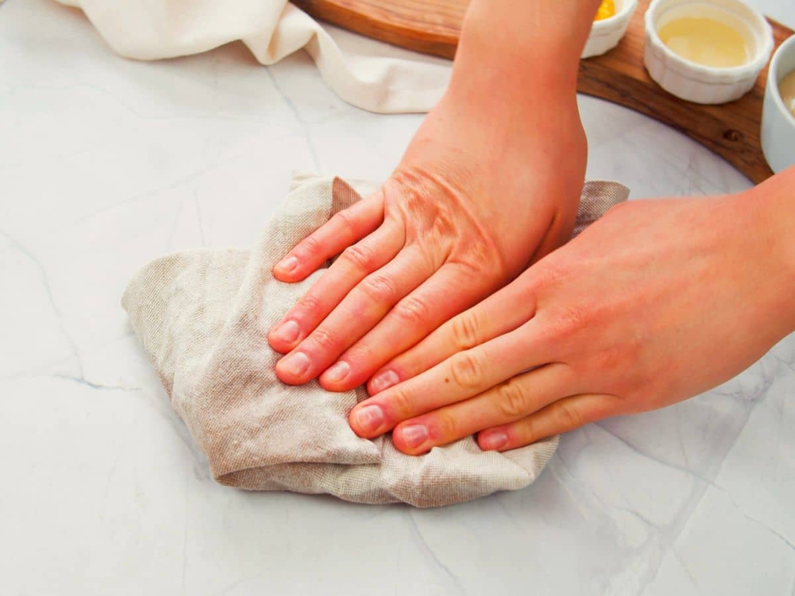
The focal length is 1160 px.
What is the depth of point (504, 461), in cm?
58.7
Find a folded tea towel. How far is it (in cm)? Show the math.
Location: (285, 418)
Edge pixels: (134, 279), (523, 485)
Size in the image = √((523 − 134)² + (485 − 279)²) = 440 px
True size ≈ 22.5 cm
Distance = focal length × true size ÷ size in the image = 1160 × 22.5 ÷ 440 = 59.3 cm
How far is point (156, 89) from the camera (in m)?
0.773
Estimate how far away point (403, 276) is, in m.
0.635
